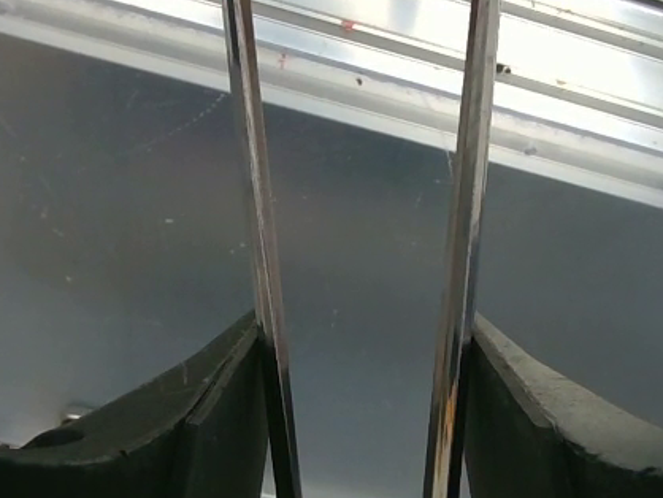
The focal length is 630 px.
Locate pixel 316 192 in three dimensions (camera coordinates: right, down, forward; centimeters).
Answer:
(-0.7, -2.9, 32.3)

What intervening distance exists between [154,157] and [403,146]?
0.126 meters

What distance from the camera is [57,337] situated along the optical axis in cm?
44.5

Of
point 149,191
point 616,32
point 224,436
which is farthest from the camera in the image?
point 149,191

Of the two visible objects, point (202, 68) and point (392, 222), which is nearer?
point (202, 68)

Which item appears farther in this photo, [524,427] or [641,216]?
[641,216]

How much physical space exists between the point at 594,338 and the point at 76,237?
31.3cm

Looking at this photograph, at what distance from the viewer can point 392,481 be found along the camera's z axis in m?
0.529

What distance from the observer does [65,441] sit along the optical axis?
0.072 metres

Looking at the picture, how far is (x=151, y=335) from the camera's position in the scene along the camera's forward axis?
0.427m

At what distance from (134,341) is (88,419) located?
36.7cm

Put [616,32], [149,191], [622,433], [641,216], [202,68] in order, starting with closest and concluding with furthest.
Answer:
[622,433] → [616,32] → [202,68] → [641,216] → [149,191]

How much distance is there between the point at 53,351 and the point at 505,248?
0.328 m

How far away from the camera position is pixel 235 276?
0.375 metres

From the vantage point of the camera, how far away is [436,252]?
33.9cm

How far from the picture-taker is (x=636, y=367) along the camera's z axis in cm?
38.3

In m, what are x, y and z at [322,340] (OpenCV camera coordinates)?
(-0.005, 0.059, 0.406)

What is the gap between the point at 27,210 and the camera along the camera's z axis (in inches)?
14.19

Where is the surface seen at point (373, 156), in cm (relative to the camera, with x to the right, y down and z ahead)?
(2.1, -4.5, 30.2)

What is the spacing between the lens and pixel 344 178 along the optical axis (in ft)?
1.029

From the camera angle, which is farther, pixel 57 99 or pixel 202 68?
pixel 57 99

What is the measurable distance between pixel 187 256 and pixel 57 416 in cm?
25.3

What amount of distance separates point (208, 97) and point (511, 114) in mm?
139
